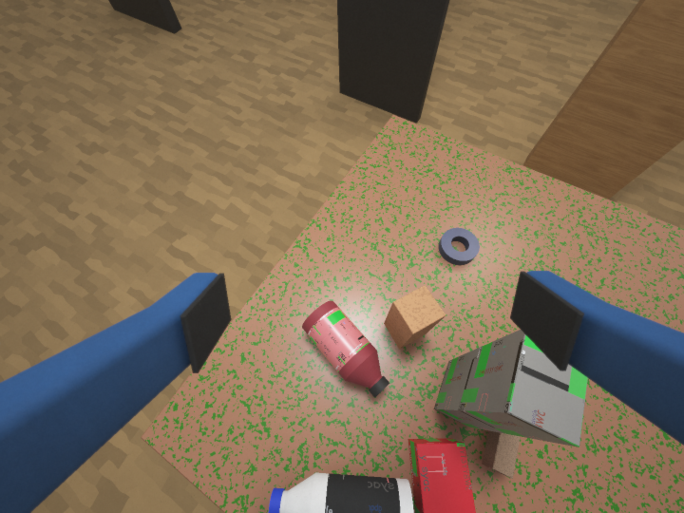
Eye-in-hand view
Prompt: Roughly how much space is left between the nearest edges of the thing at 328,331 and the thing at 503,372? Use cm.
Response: 7.5 cm.

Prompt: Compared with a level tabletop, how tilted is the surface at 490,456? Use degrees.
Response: 89°.

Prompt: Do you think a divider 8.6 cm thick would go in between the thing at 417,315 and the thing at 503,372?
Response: No.

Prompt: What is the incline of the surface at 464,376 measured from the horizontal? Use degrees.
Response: 90°.

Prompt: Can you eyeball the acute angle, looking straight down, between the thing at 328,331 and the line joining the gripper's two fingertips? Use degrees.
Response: 49°.

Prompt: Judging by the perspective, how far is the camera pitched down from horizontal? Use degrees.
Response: 64°.

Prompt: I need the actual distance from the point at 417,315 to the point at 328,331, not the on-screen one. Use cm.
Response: 13.1 cm.

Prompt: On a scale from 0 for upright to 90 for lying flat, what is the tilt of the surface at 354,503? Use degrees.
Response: 67°.

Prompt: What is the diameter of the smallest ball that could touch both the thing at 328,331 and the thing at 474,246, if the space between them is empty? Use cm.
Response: 21.2 cm.

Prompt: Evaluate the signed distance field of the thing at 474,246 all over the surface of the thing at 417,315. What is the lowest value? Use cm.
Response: 11.9 cm.

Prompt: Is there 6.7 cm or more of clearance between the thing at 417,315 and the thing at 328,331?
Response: No.

